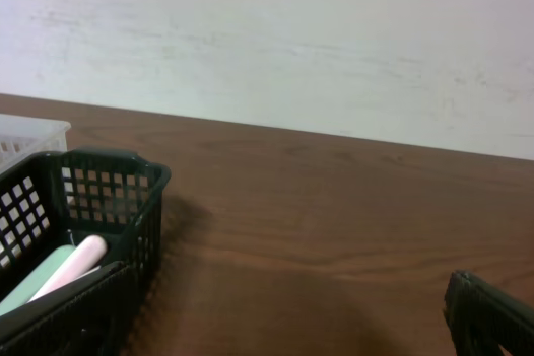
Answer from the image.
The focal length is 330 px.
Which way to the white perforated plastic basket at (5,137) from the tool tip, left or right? left
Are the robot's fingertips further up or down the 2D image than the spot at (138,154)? down
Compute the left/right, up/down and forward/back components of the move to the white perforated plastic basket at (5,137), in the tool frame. left by 29.6 cm, down by 3.7 cm, forward by 25.0 cm
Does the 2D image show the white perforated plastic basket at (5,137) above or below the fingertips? above
